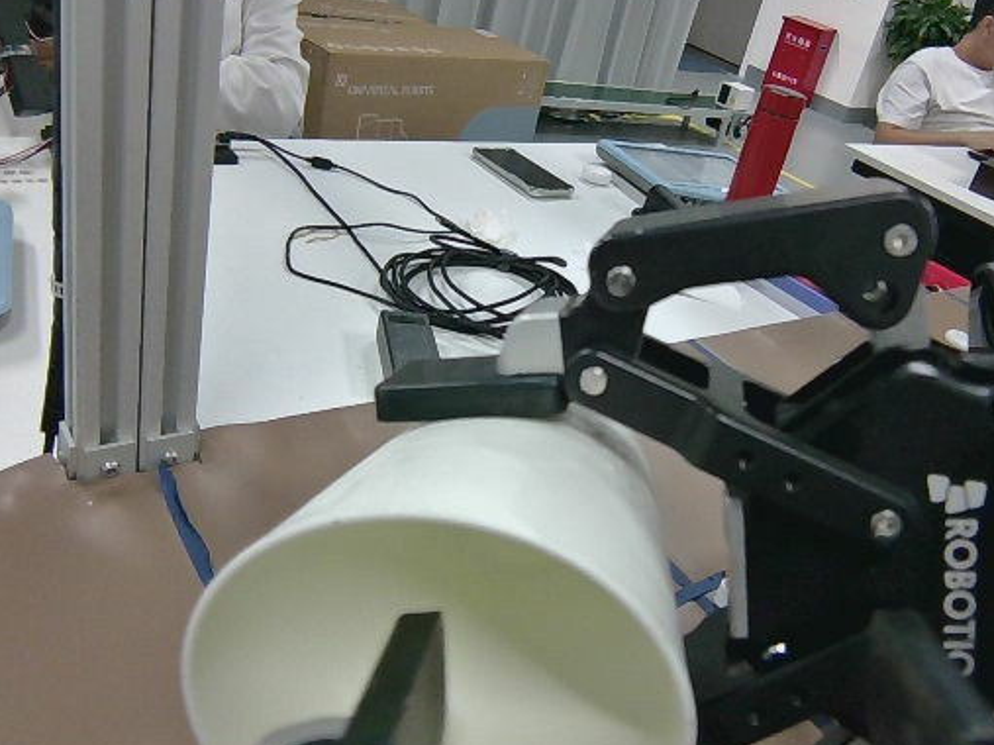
the cup at [459, 614] horizontal side vs hand: left
the cup at [459, 614] depth: 14 centimetres
